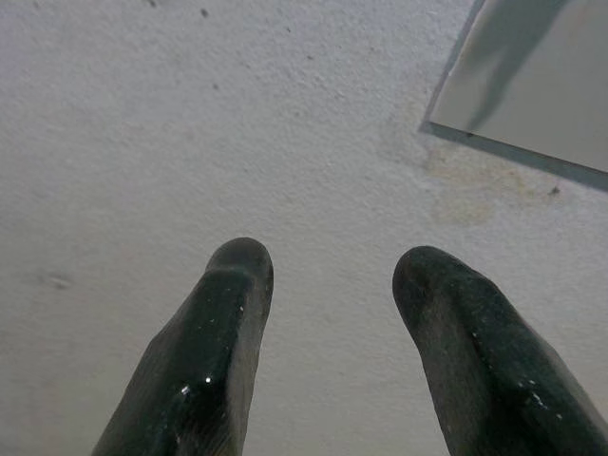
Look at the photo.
Give the depth of the point at x=89, y=266 relative to the camera. -> About 26.7 cm
From where this photo was taken, how far away is the point at x=361, y=349? -> About 30.5 cm
Checking: how far is the point at x=49, y=144 from my camera right now? -> About 22.4 cm
What's the distance from my viewpoint to the point at x=366, y=275? -> About 26.9 cm
is the point at x=591, y=292 more distant from the lens than the point at x=388, y=199
(Y/N) -> Y
